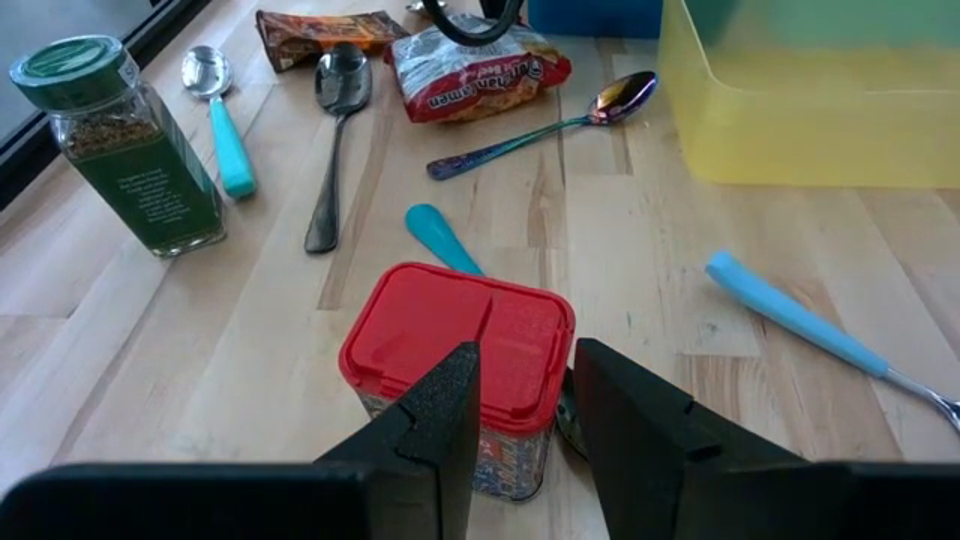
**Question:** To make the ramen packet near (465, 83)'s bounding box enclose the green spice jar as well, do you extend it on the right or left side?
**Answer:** Left

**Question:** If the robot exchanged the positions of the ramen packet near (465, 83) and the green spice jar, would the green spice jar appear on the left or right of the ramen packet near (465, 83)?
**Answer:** Right

